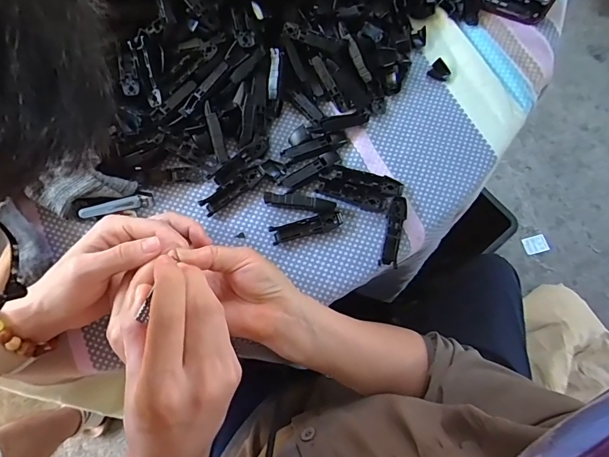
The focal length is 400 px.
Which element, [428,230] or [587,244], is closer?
[428,230]

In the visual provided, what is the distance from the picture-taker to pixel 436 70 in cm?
43.7

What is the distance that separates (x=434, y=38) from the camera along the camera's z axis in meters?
0.455

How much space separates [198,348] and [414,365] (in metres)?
0.230

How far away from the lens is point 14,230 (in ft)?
1.165

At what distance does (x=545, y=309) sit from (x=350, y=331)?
91.7 cm

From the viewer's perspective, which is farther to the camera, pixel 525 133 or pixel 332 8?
pixel 525 133

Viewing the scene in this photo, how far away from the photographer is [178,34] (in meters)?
0.401

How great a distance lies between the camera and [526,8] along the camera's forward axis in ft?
1.518

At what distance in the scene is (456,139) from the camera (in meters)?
0.420

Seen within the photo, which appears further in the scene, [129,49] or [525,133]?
[525,133]

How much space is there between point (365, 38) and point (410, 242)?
21.4 centimetres

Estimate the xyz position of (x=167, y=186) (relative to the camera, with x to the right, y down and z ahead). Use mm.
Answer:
(-136, -42, 399)

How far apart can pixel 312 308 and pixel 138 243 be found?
0.483ft

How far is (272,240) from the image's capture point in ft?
1.264

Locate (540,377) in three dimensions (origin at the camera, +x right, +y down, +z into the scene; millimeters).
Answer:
(494, 312, 843)

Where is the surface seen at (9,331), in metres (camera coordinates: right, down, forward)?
(-0.221, 0.077, 0.302)

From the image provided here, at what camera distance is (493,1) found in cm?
46.4

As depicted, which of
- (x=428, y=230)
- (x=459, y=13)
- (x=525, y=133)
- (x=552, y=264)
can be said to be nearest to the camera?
(x=428, y=230)

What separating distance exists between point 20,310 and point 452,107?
43.4 cm

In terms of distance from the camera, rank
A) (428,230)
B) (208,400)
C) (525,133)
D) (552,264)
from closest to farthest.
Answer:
(208,400) < (428,230) < (552,264) < (525,133)

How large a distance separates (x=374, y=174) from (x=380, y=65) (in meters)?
0.124

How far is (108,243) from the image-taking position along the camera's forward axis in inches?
12.37
